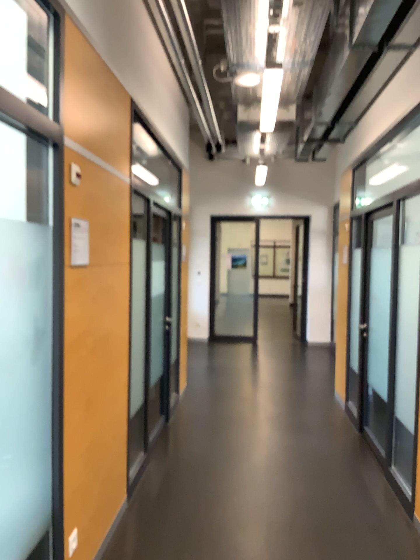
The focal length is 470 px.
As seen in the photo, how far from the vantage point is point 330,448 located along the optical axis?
13.0 feet

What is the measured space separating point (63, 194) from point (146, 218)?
207 cm

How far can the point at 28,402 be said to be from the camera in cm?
172

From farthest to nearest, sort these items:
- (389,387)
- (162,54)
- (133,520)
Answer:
(162,54) → (389,387) → (133,520)

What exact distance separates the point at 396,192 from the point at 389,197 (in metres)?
0.14

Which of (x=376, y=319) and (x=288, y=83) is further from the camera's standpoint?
(x=288, y=83)

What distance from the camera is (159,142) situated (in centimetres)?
393

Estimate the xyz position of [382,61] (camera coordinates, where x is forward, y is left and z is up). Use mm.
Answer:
(3490, -1283, 1570)

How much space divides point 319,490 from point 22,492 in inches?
88.6

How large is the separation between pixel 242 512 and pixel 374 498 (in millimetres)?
900

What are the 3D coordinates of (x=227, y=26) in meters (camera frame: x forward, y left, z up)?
(3.41, -0.13, 1.78)

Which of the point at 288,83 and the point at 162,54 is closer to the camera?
the point at 162,54

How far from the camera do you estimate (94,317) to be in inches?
93.0

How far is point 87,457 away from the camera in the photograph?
229 cm

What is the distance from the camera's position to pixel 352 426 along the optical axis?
4477 mm

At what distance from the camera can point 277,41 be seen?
11.3ft

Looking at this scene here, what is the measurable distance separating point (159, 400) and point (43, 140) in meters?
3.12

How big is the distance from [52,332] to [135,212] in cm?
199

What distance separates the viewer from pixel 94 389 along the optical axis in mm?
2398

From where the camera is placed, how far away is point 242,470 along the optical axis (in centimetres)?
354

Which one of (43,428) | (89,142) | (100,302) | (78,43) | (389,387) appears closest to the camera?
(43,428)

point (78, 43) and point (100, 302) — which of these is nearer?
point (78, 43)

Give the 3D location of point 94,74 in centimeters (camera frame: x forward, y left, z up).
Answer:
(231, 56, 98)
